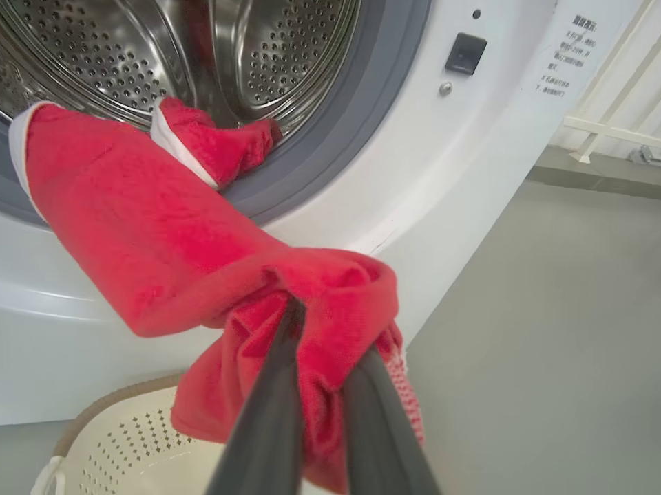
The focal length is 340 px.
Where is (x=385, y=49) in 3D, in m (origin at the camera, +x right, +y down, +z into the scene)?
(0.034, -0.119, 0.204)

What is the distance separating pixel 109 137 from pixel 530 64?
26.6cm

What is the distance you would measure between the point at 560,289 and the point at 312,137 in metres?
0.895

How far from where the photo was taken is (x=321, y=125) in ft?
0.809

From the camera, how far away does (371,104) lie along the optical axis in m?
0.224

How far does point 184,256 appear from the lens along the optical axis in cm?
15.3

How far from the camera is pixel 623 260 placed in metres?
1.063

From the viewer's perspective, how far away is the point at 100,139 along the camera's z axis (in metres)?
0.197

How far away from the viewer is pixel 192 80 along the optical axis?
1.646 ft

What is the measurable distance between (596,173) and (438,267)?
54.50 inches

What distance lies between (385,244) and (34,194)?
0.251m

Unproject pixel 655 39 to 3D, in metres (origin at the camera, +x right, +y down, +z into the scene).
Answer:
(1.126, -0.727, 1.132)

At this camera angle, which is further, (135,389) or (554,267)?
(554,267)

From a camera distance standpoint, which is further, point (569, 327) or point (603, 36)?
point (569, 327)

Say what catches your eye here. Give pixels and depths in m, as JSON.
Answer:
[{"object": "cream basket", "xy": [115, 441], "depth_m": 0.333}, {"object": "long red garment", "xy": [156, 234], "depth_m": 0.159}]

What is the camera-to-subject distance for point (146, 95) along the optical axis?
0.506 metres

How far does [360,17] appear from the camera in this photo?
0.217 metres

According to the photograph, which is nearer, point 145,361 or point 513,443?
point 145,361
